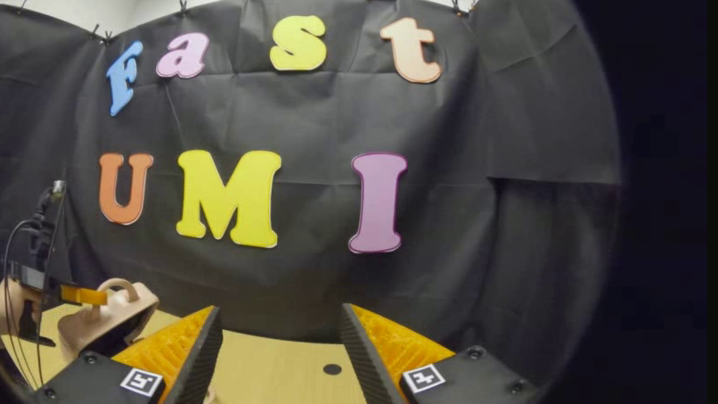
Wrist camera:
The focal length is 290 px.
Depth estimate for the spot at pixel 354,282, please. 847 millimeters
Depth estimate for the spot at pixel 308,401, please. 569 millimeters
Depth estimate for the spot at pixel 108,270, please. 824 millimeters
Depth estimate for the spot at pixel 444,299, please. 875 millimeters
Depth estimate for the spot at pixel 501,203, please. 936 millimeters
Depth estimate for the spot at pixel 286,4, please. 839 millimeters
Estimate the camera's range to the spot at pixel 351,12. 862 millimeters
